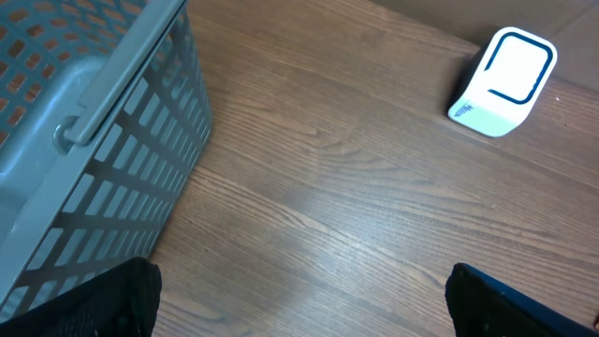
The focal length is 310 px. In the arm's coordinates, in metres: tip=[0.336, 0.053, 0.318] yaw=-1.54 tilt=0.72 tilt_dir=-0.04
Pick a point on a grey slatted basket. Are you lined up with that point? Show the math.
Grey slatted basket: pixel (107, 117)
Going straight down, the gripper lands at: (283, 256)
Error right in the picture ~ -0.100 m
Error up in the picture ~ 0.075 m
Picture right, in the arm's axes = (cos(yaw), sin(yaw)) = (cos(-1.54), sin(-1.54)) = (0.031, -1.000)
Picture up, in the arm's axes = (-sin(yaw), cos(yaw)) = (1.000, 0.031)
Move = error right * picture right + error up * picture up = -0.100 * (0.031, -1.000) + 0.075 * (1.000, 0.031) = (0.072, 0.102) m
New position = tip + move = (0.336, 0.053) + (0.072, 0.102) = (0.408, 0.155) m
Distance to move = sqrt(0.072**2 + 0.102**2) = 0.125 m
Lined up (within 0.02 m)? 0.125 >= 0.02, so no
